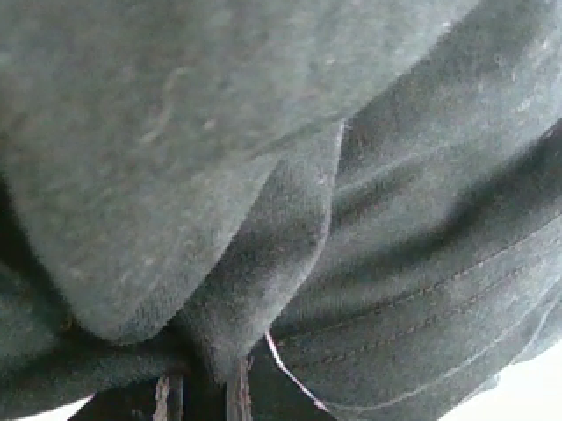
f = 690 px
- farther target (pixel 264,397, pixel 515,258): Pixel 515,258
- front-most of pixel 403,402, pixel 144,135: Pixel 144,135
- far object pixel 160,102 vs pixel 357,139: Pixel 357,139
- range pixel 260,356 to pixel 160,102: 4.9 centimetres
- camera depth of pixel 260,356: 11.2 centimetres
